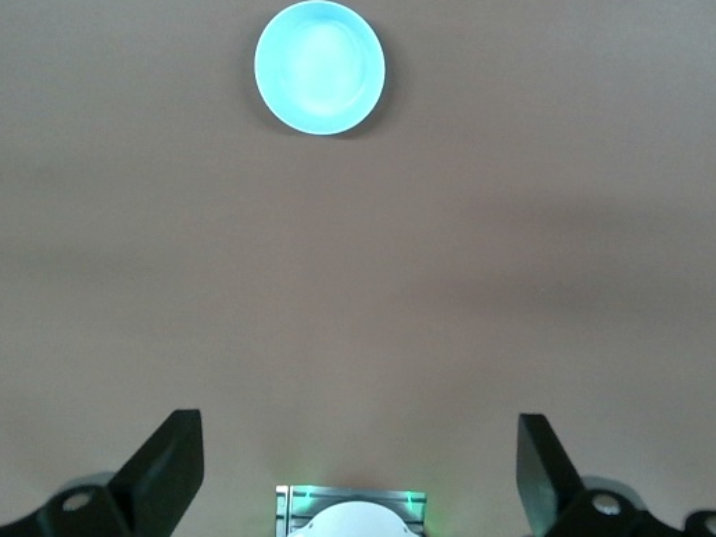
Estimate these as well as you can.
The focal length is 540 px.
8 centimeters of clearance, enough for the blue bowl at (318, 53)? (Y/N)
N.
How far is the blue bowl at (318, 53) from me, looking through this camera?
53.0 centimeters.
